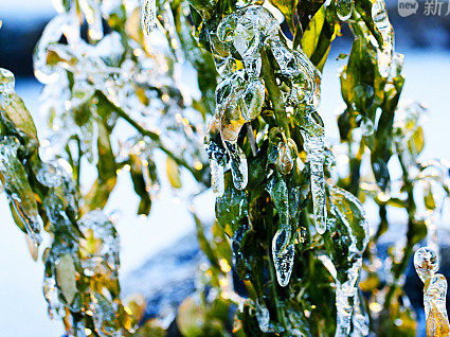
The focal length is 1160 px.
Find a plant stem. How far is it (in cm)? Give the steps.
Position in the image: (274, 93)
Opposite edges: (261, 50), (287, 137)
Size in pixels = √((287 - 261)² + (137 - 50)²) = 91 px
Physical size ≈ 3.7 cm
Distance from the camera = focal length · physical size / size in pixels = 1160 · 3.7 / 91 = 47.2 cm
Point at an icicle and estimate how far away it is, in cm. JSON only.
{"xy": [344, 314], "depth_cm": 50.5}
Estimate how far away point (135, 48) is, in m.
0.619
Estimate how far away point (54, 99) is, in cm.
60.2
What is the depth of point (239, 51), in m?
0.461
